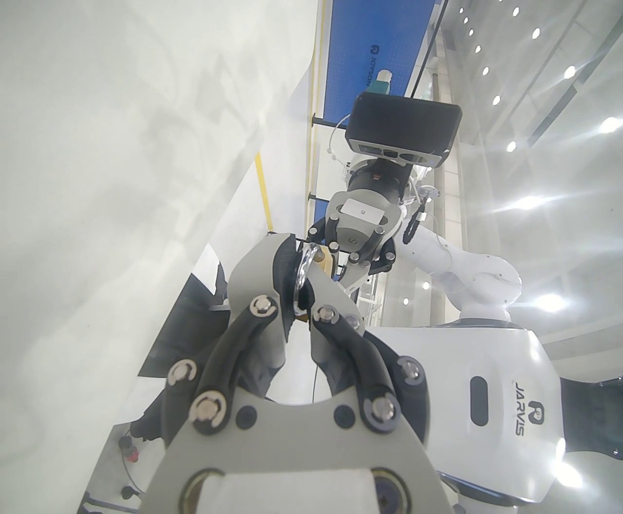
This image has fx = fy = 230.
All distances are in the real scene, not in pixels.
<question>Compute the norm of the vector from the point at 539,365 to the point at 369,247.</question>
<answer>41.5 cm</answer>
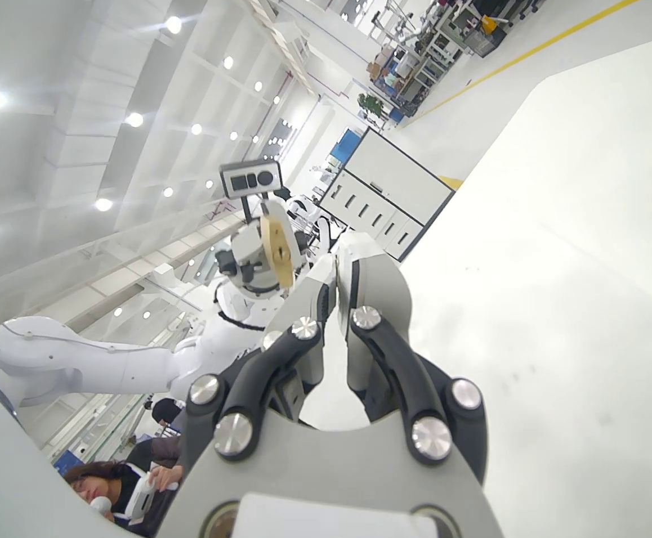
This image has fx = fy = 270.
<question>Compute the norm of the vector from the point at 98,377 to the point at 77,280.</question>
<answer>503.4 cm</answer>
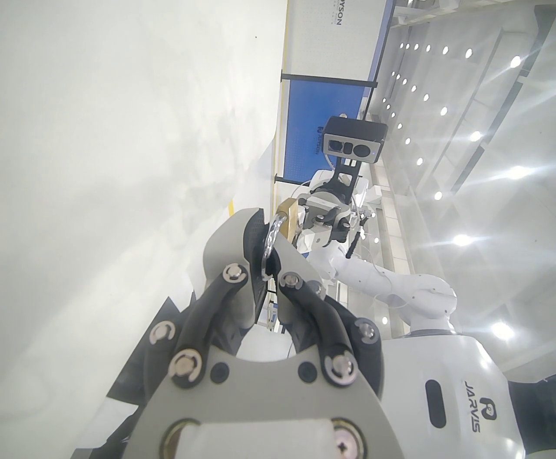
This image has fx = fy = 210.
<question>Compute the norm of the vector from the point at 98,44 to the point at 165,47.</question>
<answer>6.1 cm</answer>
